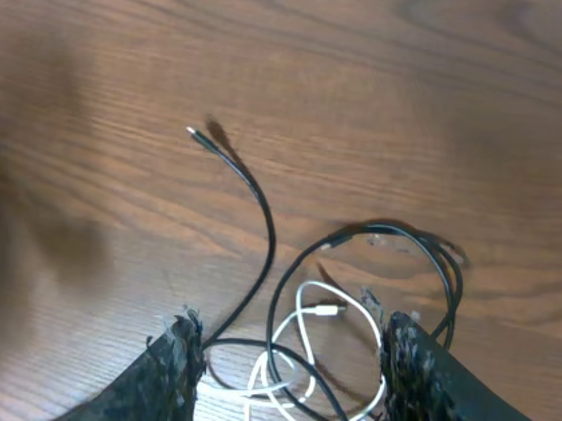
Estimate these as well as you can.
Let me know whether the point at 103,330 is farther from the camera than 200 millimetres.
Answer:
yes
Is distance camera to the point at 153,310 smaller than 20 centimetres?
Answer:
no
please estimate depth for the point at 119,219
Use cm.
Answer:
38.6
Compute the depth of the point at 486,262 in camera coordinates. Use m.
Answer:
0.358
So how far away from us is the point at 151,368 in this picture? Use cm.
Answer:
7.8
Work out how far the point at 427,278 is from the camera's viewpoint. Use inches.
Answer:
14.2
